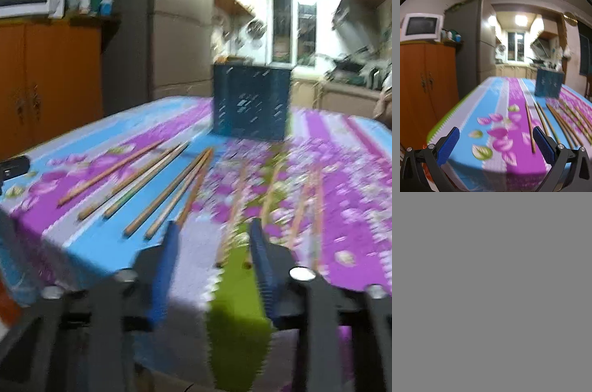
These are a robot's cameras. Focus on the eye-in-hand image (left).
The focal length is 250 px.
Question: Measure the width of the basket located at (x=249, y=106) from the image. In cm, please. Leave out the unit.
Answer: 13.8

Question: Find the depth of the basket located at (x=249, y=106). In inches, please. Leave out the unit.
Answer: 16.8

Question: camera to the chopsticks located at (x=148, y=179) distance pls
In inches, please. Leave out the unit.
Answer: 11.9

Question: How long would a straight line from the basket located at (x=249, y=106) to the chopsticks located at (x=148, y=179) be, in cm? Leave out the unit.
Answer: 22.6

